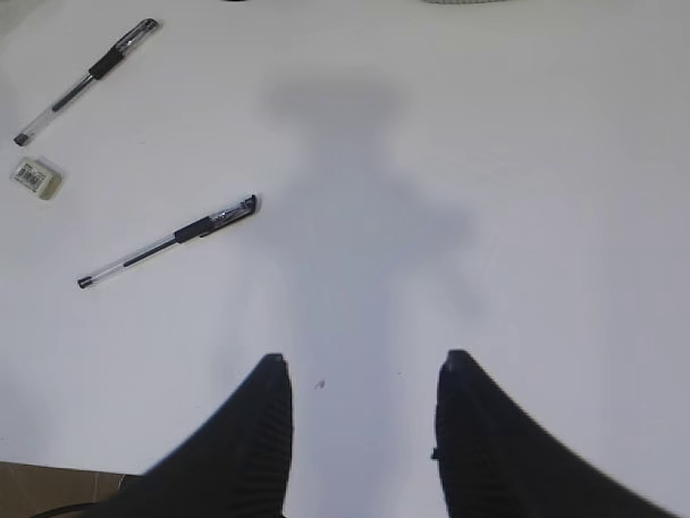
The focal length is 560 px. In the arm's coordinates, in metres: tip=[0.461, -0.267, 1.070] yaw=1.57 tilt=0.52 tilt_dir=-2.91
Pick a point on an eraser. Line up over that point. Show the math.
Eraser: at (35, 177)
Where the gripper would land: (404, 317)
Gap right in the picture ≈ -0.291 m
Gap up in the picture ≈ 0.112 m
Picture right, in the arm's axes = (cos(yaw), sin(yaw)) = (cos(1.57), sin(1.57)) = (0.001, 1.000)
Picture up, in the arm's axes = (-sin(yaw), cos(yaw)) = (-1.000, 0.001)
Move = gap right × picture right + gap up × picture up = -0.291 × (0.001, 1.000) + 0.112 × (-1.000, 0.001) = (-0.112, -0.291) m
New position = tip + move = (0.461, -0.267) + (-0.112, -0.291) = (0.349, -0.558) m
Length of the move = √((-0.112)² + (-0.291)²) = 0.312 m
Already lined up (within 0.02 m)? 0.312 ≥ 0.02, so no
